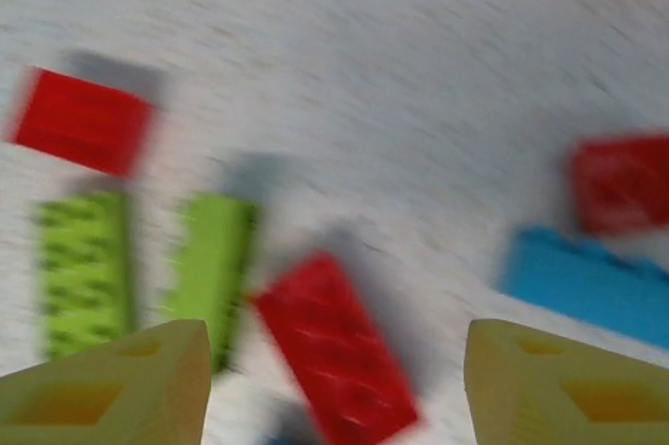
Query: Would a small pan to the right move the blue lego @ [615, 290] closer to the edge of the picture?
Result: no
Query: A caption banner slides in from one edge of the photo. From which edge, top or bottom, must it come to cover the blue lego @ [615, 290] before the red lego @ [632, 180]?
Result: bottom
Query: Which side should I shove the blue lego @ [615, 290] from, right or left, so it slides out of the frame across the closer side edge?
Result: left
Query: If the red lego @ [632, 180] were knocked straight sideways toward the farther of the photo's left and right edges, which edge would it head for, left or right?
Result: left
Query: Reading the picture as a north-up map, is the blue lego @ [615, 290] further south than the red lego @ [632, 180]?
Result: yes
